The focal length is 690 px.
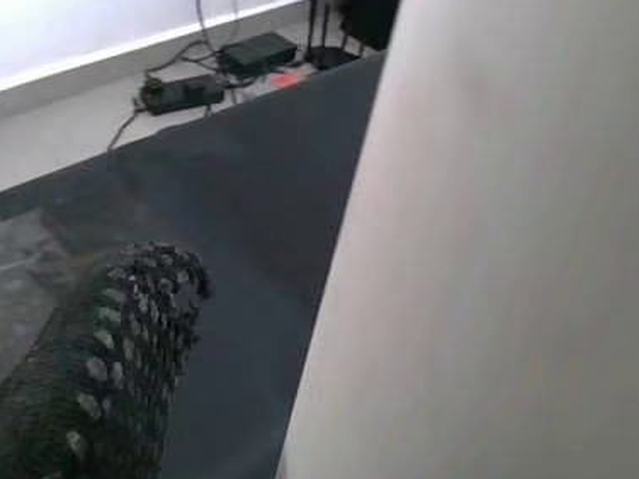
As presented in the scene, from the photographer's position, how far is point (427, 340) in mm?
64

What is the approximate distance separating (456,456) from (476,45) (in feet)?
0.122

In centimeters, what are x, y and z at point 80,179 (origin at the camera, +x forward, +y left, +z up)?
(29.2, 10.2, 2.6)

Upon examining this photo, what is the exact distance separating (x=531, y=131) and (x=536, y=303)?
0.047 ft

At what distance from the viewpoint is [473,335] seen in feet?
0.200

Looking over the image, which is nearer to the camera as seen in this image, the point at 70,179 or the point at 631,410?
the point at 631,410

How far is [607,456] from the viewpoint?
6.5 centimetres

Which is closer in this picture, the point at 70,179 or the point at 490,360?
the point at 490,360

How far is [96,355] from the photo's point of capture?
0.069m

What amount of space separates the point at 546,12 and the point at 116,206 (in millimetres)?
254

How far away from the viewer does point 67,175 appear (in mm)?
292

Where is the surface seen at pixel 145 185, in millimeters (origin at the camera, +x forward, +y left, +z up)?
(294, 75, 23)

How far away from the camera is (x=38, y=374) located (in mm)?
67

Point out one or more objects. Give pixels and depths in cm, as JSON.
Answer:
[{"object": "tube", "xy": [553, 236], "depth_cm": 5.6}]

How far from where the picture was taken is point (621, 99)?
0.052 metres

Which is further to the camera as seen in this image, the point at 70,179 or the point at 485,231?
the point at 70,179

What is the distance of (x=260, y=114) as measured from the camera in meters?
0.344

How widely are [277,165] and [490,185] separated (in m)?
0.264
